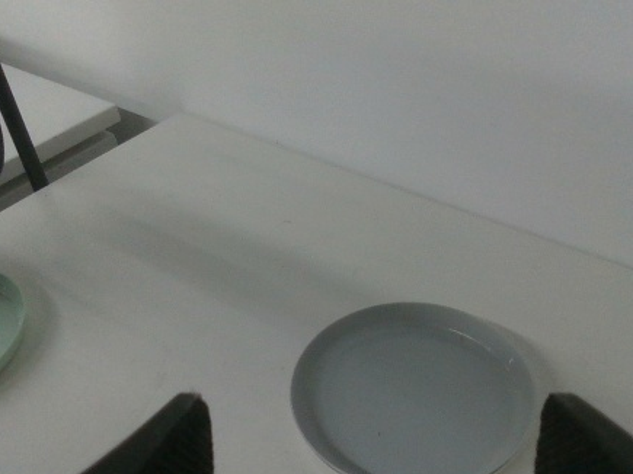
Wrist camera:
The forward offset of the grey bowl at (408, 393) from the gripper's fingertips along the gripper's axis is 0.348 m.
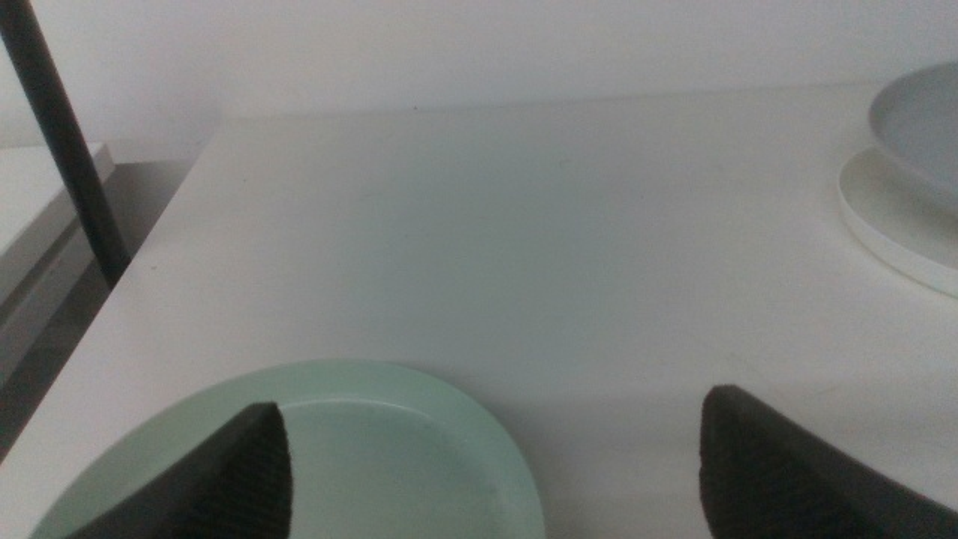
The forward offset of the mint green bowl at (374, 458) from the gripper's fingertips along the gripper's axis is 0.141 m.
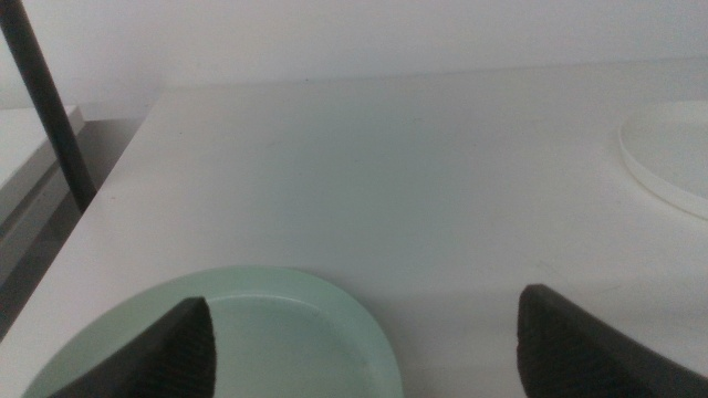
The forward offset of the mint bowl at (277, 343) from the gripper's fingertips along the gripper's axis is 0.137 m.
